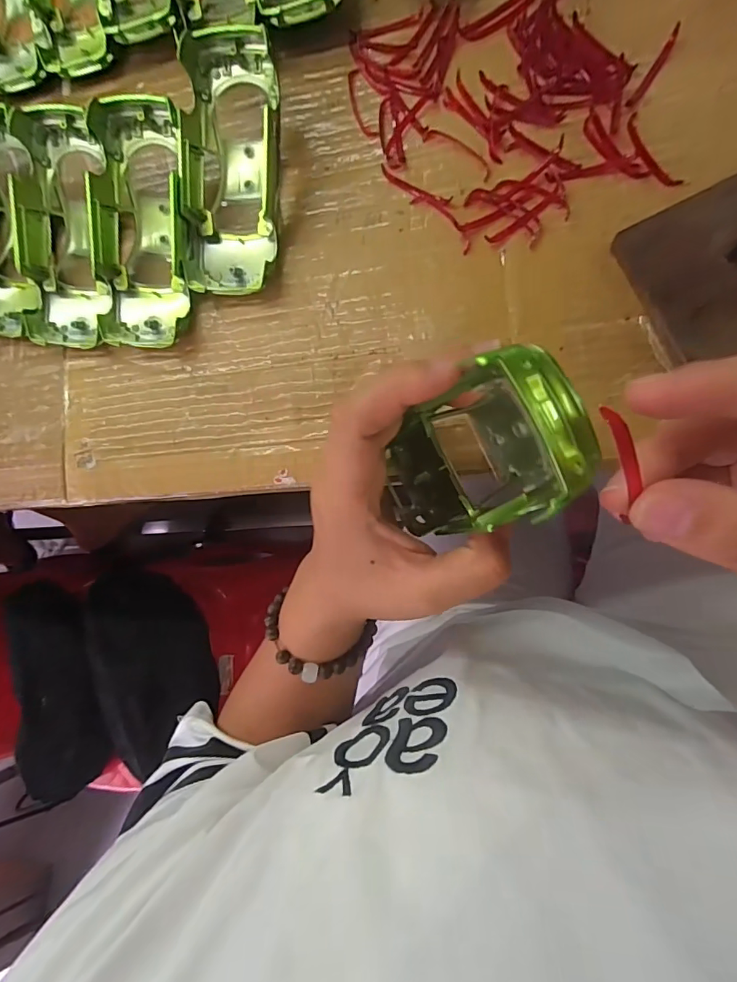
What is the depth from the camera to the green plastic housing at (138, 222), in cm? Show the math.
Edge pixels: (132, 95), (143, 348)
True size parallel to the image plane ≈ 14.8 cm
Size in the image = sqrt((143 - 132)^2 + (348 - 95)^2) = 253 px
Focal length ≈ 480 px
Depth = focal length * true size / size in the image = 480 * 14.8 / 253 = 28.1 cm
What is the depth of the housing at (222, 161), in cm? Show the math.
Edge pixels: (226, 24), (237, 295)
True size parallel to the image plane ≈ 15.4 cm
Size in the image = sqrt((237 - 226)^2 + (295 - 24)^2) = 271 px
Depth = focal length * true size / size in the image = 480 * 15.4 / 271 = 27.3 cm
